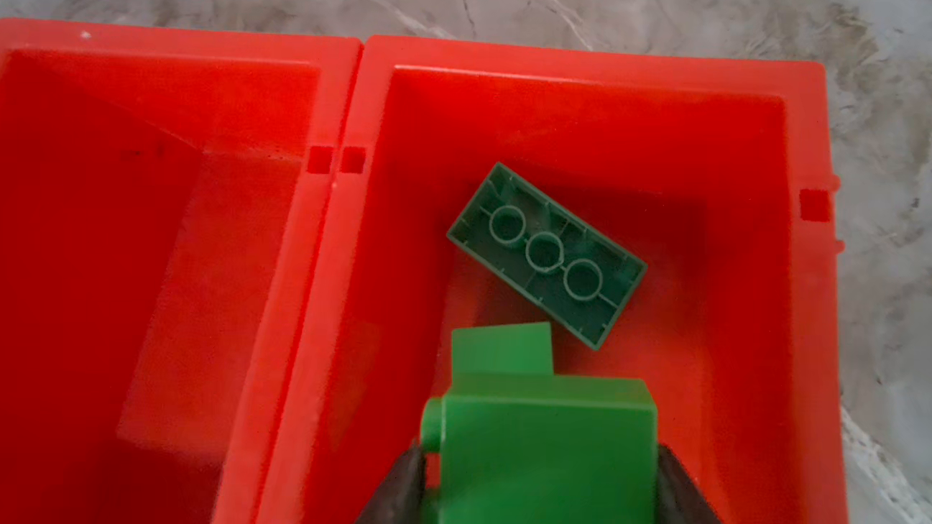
Operator: Scanning the photo bottom row first and moving up, which gets encountered later, the green brick located at (543, 518) or the green lego located at (557, 261)? Return JSON.
Robot: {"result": "the green lego"}
Operator: If an ultrasonic sensor beside the lens pinged both, which echo would return last: the green lego located at (557, 261) or the green brick located at (543, 518)? Return JSON.
Robot: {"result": "the green lego"}
